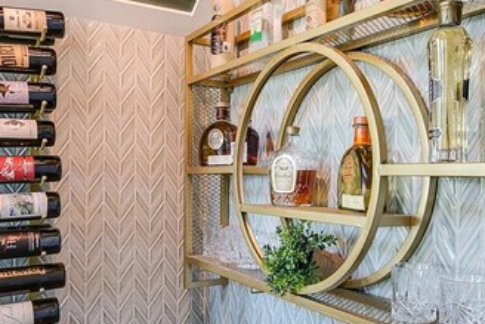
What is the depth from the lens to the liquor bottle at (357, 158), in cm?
111.8
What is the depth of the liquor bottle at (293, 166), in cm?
126.5
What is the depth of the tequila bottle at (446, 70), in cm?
93.4
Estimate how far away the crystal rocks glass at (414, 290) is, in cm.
97.4
